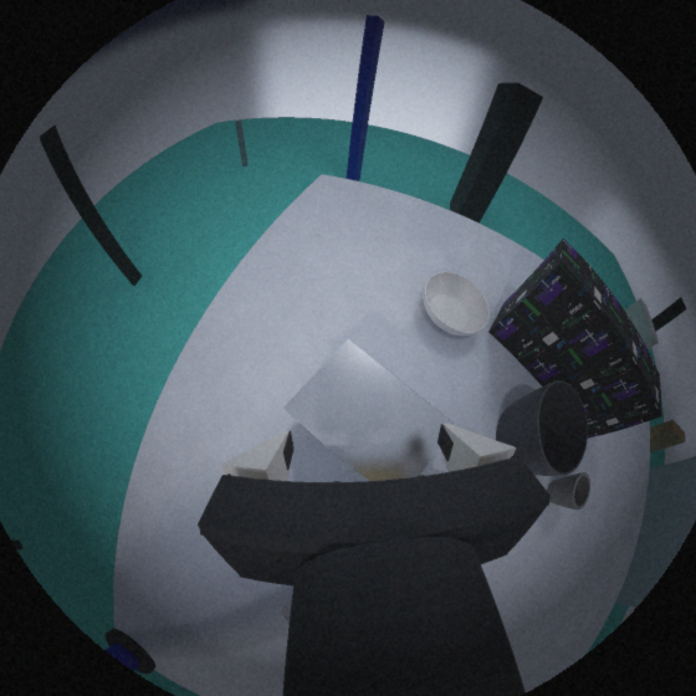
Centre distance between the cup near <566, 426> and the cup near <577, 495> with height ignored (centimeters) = 10.7 cm
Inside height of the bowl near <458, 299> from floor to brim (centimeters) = 2.7 cm
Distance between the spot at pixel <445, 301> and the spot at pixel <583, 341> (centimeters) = 18.5 cm
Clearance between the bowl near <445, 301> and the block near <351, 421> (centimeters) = 10.3 cm
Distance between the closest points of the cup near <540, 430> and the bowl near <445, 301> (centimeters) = 9.3 cm
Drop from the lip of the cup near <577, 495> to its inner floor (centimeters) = 4.8 cm
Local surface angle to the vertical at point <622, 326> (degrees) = 88°
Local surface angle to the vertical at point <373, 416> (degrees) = 90°
